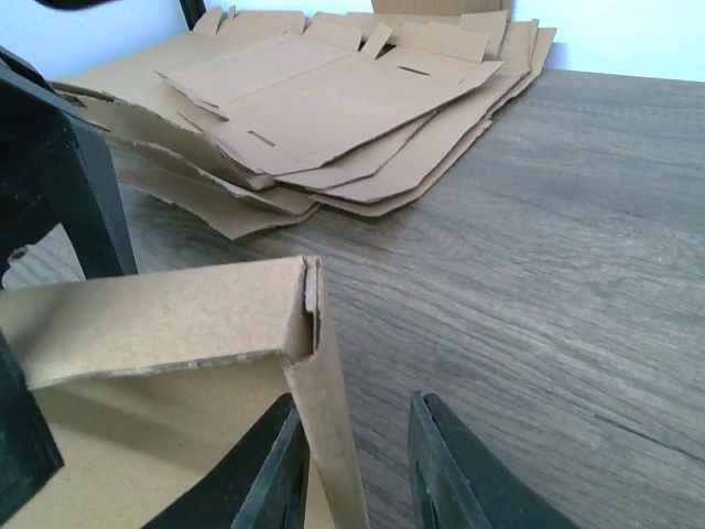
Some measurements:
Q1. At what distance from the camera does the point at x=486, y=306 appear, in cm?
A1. 23.6 centimetres

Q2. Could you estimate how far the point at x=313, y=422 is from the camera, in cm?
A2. 7.0 centimetres

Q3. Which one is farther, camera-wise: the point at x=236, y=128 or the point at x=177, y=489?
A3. The point at x=236, y=128

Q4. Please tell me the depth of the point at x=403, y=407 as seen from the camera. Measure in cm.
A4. 19.8 centimetres

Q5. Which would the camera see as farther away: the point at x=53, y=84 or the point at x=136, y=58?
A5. The point at x=136, y=58

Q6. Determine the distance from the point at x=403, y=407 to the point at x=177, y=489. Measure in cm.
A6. 11.2 centimetres

